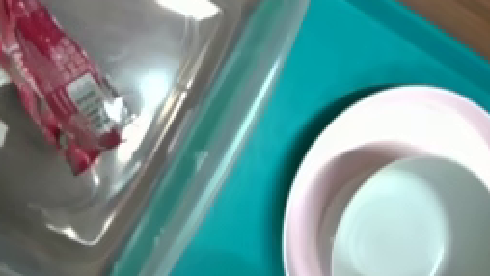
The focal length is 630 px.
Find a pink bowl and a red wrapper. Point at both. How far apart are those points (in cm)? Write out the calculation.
Pink bowl: at (411, 120), depth ≈ 41.7 cm
Red wrapper: at (72, 101), depth ≈ 33.8 cm
Offset in the image plane ≈ 20.1 cm
Depth offset = 41.7 - 33.8 = 7.9 cm
Distance = sqrt(offset in the image plane^2 + depth offset^2) = sqrt(20.1^2 + 7.9^2) = 21.6 cm
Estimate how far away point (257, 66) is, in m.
0.30
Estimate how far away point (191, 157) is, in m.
0.35
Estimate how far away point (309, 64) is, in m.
0.41
